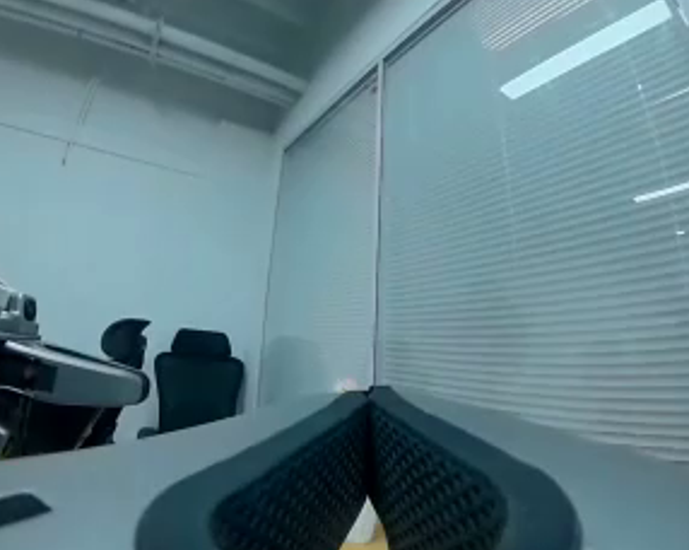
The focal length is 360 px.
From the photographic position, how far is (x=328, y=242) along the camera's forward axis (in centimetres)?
161.1

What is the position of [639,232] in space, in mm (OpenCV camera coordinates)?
(563, -61, 572)

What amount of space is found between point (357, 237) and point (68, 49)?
2364 millimetres

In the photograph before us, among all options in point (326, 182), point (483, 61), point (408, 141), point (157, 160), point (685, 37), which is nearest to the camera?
point (685, 37)

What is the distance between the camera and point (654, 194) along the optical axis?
0.545 meters

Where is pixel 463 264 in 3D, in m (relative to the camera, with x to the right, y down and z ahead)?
(0.324, -0.024, 0.963)

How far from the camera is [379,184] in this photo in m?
1.316

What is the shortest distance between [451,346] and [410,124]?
78.1cm

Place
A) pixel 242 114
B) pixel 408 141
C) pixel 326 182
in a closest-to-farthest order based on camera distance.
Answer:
1. pixel 408 141
2. pixel 326 182
3. pixel 242 114

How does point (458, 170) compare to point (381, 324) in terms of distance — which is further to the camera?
point (381, 324)

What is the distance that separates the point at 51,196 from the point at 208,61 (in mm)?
1229

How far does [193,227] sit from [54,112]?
1175mm

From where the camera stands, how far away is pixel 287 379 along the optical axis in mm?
1794

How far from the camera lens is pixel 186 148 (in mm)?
2206

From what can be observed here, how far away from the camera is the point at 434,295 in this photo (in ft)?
3.422

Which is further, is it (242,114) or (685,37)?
(242,114)

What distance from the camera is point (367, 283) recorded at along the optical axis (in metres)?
1.315

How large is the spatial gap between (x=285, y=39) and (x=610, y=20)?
2.315 m

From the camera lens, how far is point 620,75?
0.590 meters

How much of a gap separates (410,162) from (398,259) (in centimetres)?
33.8

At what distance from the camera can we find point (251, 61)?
193.5 centimetres

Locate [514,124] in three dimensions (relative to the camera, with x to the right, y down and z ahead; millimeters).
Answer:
(450, -388, 843)

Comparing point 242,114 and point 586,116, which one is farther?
point 242,114
